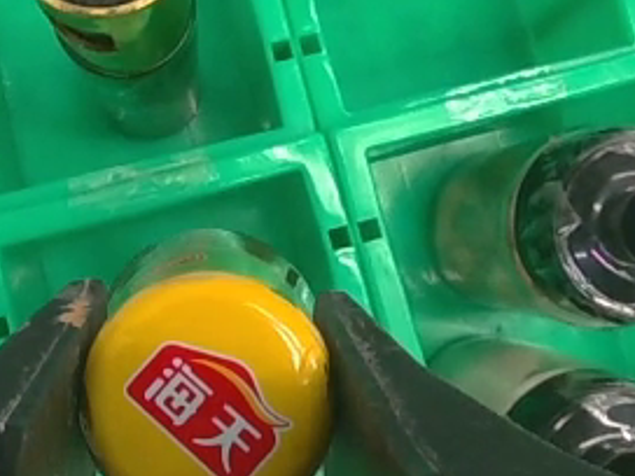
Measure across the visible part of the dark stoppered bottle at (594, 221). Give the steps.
True size ≈ 5.7 cm
Edge pixels: (594, 131), (594, 325)
Size in the image = 325 - 131 = 194 px
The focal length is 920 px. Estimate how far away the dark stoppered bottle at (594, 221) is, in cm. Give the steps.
Distance from the camera = focal length · true size / size in the image = 920 · 5.7 / 194 = 27.0 cm
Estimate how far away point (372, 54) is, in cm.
38.1
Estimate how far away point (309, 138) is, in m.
0.29
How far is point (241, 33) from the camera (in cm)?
33.8
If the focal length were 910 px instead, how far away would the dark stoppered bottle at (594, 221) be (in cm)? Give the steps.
Distance from the camera = focal length · true size / size in the image = 910 · 5.7 / 194 = 26.7 cm
